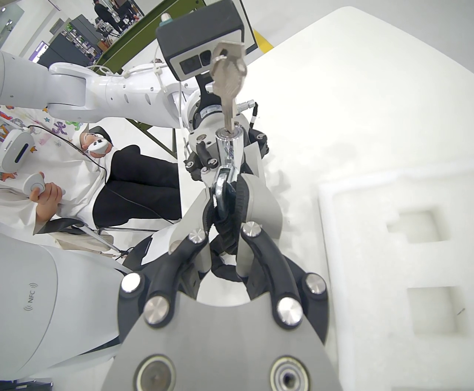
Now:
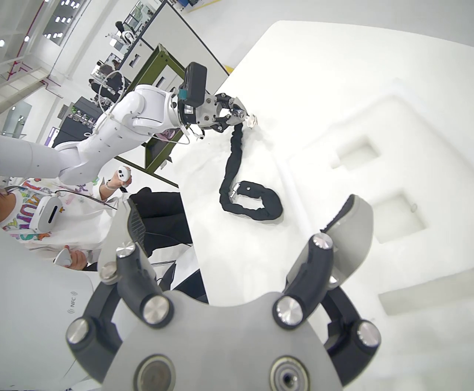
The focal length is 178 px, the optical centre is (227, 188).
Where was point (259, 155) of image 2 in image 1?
[290, 168]
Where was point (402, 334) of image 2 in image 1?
out of view
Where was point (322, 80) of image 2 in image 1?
[393, 106]
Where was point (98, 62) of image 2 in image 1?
out of view
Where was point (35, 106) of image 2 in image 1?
[27, 13]
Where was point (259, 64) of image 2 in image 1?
[315, 52]
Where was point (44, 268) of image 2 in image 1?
[0, 246]
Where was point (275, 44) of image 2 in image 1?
[341, 34]
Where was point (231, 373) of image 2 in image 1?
on the gripper
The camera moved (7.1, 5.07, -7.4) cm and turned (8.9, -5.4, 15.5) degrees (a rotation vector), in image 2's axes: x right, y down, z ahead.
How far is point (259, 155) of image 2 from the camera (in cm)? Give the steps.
Same point in image 1: (290, 168)
Lens distortion: small
Corrected for the turn = (290, 168) rotated by (-8.9, 5.4, -15.5) degrees = (304, 176)
Disparity in x = 304 − 259 = 45 px
Pixels from centre = 304 − 227 = 77 px
Depth = (focal length × move right − pixels from centre × move ahead) / disparity = (178 × 7.1 − 77 × (-7.4)) / 45 = (1263.8 − (-569.8)) / 45 = 1833.6 / 45 = 40.7 cm
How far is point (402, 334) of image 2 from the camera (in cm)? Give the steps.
Same point in image 1: out of view, so can't triangulate
Depth ≈ 14.2 cm
